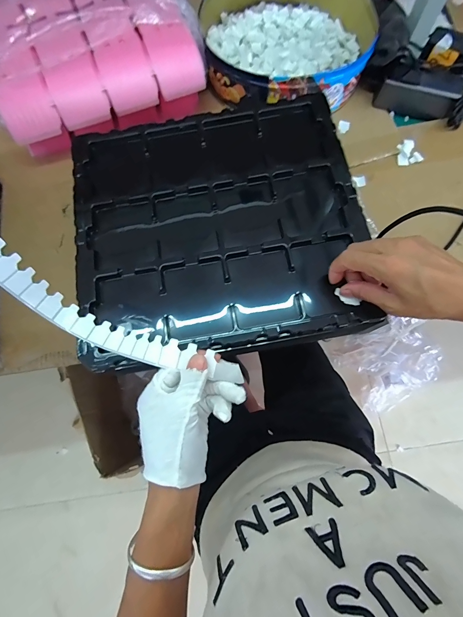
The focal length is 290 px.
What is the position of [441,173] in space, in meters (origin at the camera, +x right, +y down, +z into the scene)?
(0.349, -0.225, 0.485)

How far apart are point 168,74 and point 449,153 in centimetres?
47.9

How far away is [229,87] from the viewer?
49.4 cm

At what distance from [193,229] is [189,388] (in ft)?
0.693

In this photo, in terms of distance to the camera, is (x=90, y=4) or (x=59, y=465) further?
(x=59, y=465)

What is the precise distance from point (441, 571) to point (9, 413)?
1332 millimetres

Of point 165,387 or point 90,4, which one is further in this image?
point 90,4

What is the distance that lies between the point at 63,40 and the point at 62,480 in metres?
1.240

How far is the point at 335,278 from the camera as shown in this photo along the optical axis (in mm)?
351

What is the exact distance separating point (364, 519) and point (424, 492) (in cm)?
6.6

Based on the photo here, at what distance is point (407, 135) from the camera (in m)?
0.503

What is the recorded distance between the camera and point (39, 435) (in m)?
1.084

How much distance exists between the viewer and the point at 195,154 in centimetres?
41.6

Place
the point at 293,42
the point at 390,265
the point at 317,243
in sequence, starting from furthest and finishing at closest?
the point at 293,42 → the point at 317,243 → the point at 390,265

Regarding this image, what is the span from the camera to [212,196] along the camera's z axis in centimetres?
39.6

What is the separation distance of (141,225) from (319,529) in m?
0.378

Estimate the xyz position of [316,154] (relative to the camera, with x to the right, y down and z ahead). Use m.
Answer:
(0.117, -0.211, 0.402)

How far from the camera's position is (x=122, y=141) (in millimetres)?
418

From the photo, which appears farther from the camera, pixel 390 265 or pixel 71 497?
pixel 71 497

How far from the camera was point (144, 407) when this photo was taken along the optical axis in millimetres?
282

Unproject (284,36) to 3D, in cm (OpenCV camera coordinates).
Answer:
(9.9, -50.5, 54.4)

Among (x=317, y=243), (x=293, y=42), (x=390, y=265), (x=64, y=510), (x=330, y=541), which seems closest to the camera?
(x=330, y=541)

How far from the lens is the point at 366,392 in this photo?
1077 mm
